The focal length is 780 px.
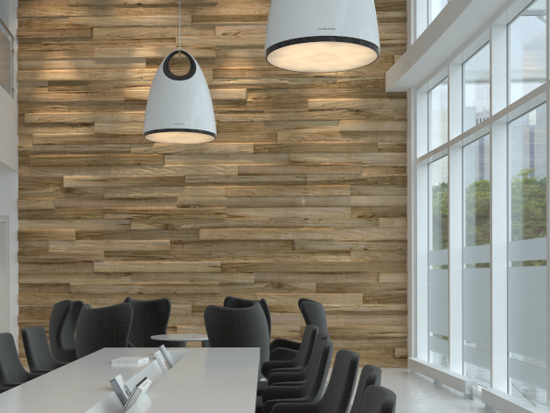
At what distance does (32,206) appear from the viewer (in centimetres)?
1227

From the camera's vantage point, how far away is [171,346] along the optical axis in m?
10.5

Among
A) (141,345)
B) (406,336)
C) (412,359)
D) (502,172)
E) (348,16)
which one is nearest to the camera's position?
(348,16)

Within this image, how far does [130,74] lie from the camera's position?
489 inches

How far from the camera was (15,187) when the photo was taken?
12.4 metres

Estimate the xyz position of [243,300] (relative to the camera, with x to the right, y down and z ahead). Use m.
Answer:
(-0.43, 1.29, 10.58)

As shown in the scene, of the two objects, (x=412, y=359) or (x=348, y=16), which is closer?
(x=348, y=16)

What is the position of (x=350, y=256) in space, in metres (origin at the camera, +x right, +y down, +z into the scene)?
(1.17, 0.79, 12.10)

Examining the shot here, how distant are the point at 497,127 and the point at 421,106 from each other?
3.26 metres

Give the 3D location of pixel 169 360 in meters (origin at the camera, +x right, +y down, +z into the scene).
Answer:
(-0.92, 1.34, 6.65)

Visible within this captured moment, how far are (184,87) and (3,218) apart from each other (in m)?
4.91

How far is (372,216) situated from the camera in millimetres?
12161

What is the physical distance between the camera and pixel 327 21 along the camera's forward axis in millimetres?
5637

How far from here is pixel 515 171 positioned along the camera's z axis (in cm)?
849

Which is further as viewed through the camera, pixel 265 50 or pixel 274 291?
pixel 274 291

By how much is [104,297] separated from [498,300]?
20.6 ft

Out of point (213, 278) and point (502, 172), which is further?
point (213, 278)

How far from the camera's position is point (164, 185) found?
40.2 feet

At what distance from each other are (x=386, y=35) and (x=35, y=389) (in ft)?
30.2

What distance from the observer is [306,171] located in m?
12.2

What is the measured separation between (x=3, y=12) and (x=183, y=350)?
7979 millimetres

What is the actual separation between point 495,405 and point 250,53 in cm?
693

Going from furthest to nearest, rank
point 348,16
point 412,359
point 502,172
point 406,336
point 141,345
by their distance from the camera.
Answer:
point 406,336 → point 412,359 → point 141,345 → point 502,172 → point 348,16
